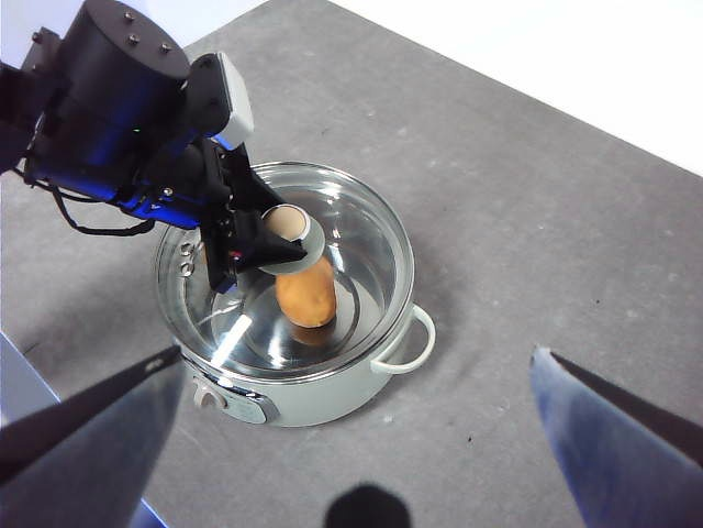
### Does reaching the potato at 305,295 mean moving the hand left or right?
To bring the tool in line with the potato at 305,295, nudge it left.

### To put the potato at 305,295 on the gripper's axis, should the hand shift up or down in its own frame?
For pointing at the potato at 305,295, the required vertical shift in the tool frame is down.

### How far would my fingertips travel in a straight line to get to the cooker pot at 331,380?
The cooker pot at 331,380 sits 299 millimetres from the gripper's fingertips.

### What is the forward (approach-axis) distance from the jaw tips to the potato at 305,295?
Along the gripper's pointing direction, the potato at 305,295 lies ahead of the fingertips by 333 millimetres.

